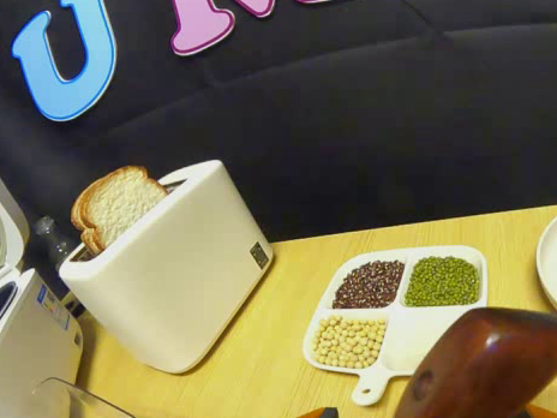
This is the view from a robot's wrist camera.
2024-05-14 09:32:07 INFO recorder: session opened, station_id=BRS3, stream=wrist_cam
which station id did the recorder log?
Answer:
The recorder logged station id BRS3.
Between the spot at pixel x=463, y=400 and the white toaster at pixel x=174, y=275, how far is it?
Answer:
I'd say 33.7 cm.
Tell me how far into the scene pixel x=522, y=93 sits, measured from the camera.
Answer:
40.1 cm, roughly.
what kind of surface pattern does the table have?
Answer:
It has a light yellowish wood-grain pattern.
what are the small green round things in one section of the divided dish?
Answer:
Green beans, likely mung beans
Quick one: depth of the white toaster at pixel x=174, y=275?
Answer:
Its depth is about 37.0 cm.
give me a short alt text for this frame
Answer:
Tabletop with bread in a toaster and a divided dish of beans
